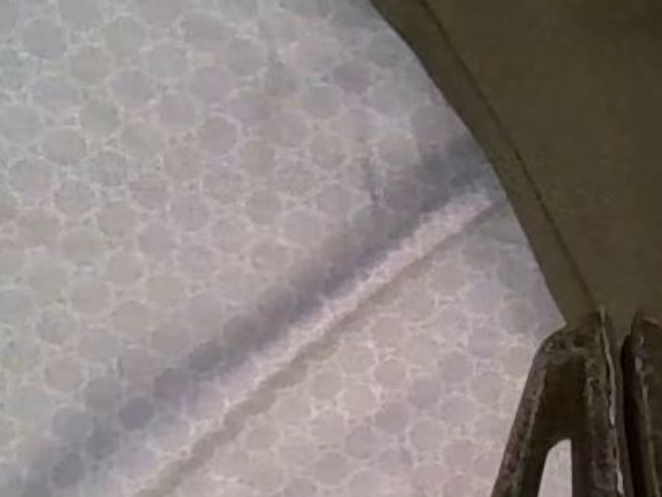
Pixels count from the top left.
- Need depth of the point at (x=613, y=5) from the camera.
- 18.9 cm
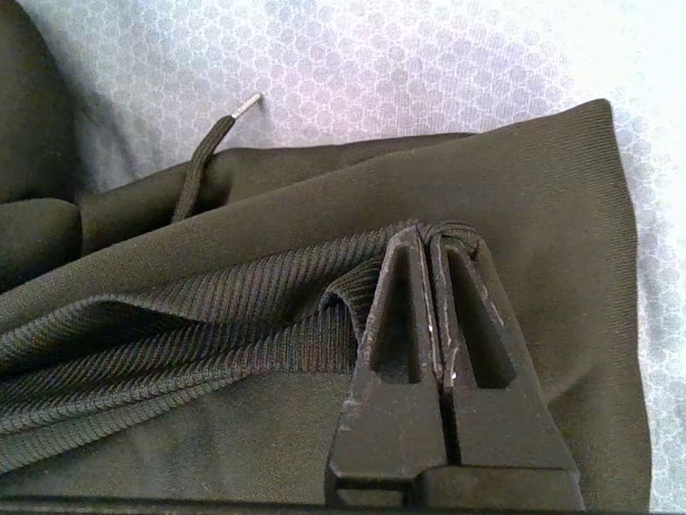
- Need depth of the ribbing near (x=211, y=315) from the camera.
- 15.1 cm
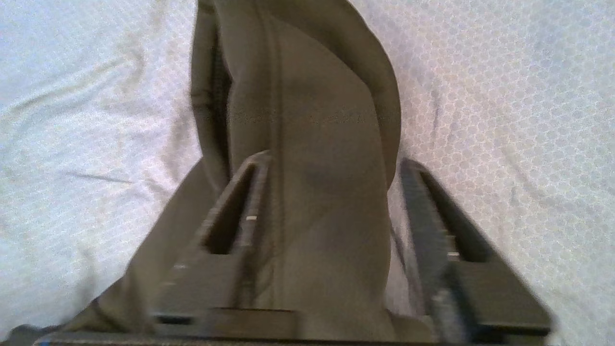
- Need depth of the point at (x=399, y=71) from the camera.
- 27.3 cm
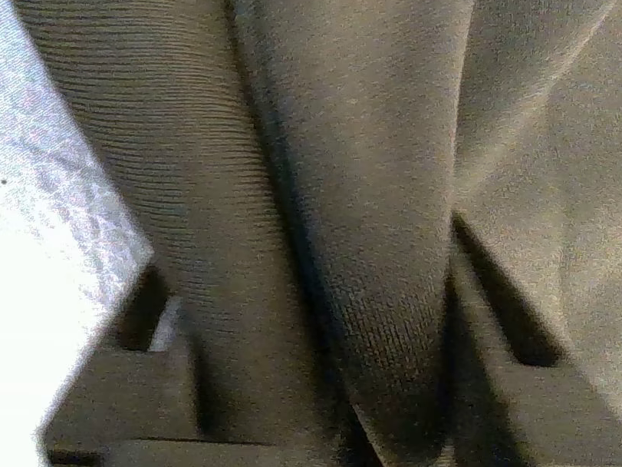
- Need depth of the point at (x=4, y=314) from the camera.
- 11.0 cm
